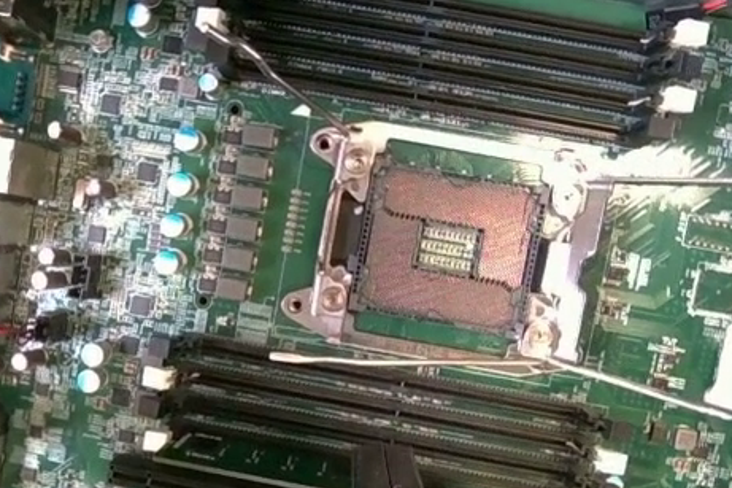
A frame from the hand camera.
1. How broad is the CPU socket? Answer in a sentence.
From the image, the width of the CPU socket is estimated at 0.057 m.
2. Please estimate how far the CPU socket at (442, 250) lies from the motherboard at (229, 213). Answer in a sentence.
The vector from the CPU socket to the motherboard has a length of 0.073 m.
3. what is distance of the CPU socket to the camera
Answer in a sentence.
The camera depth at the CPU socket is 0.211 m.
